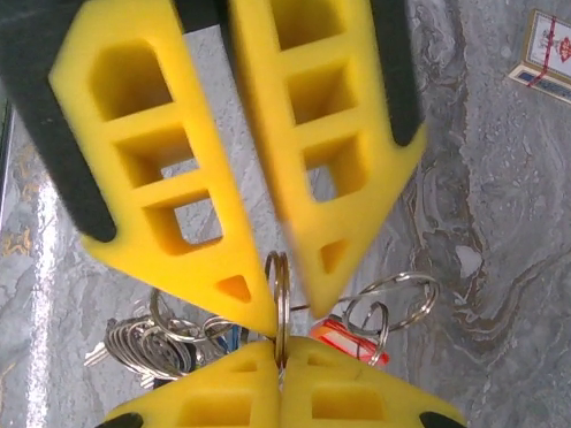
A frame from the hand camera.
Which is nearer to the camera, would you say: the spot at (x=197, y=52) or the spot at (x=286, y=98)?
(a) the spot at (x=197, y=52)
(b) the spot at (x=286, y=98)
b
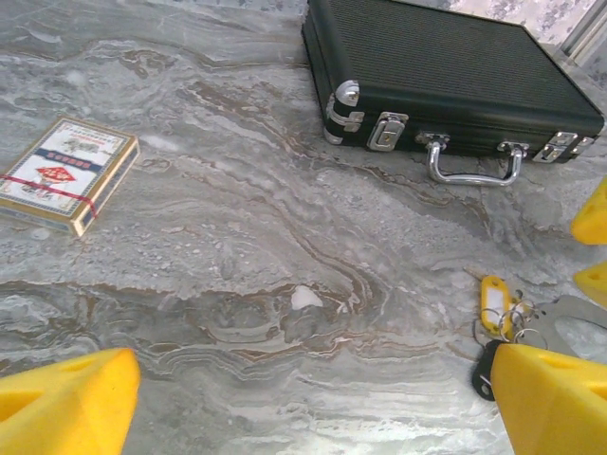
Which is nearer to the camera, would you say: the spot at (x=487, y=119) or the spot at (x=92, y=292)?
(a) the spot at (x=487, y=119)
(b) the spot at (x=92, y=292)
b
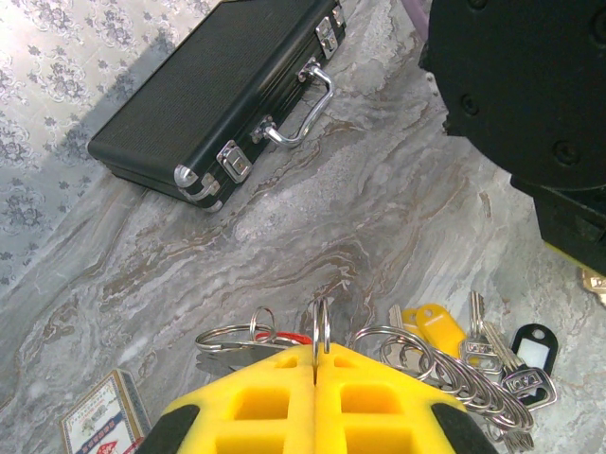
Which is nearer to the camera, would you say: the spot at (x=537, y=122) or the spot at (x=72, y=412)?
(a) the spot at (x=72, y=412)
(b) the spot at (x=537, y=122)
b
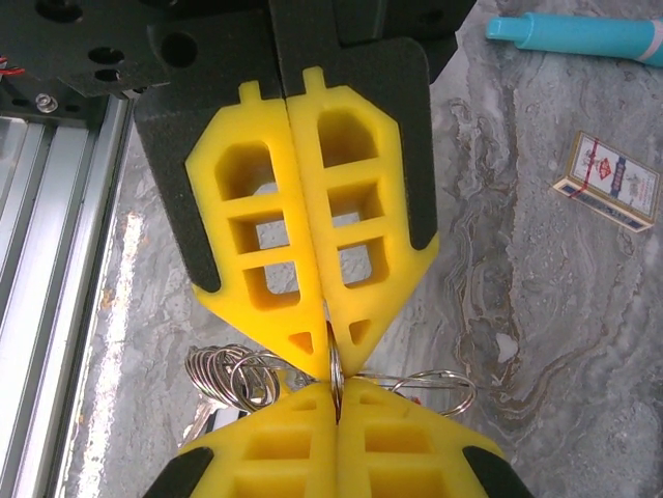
Which is nearer to the camera, would you say: the spot at (x=399, y=93) or the spot at (x=208, y=326)?
(a) the spot at (x=399, y=93)
(b) the spot at (x=208, y=326)
a
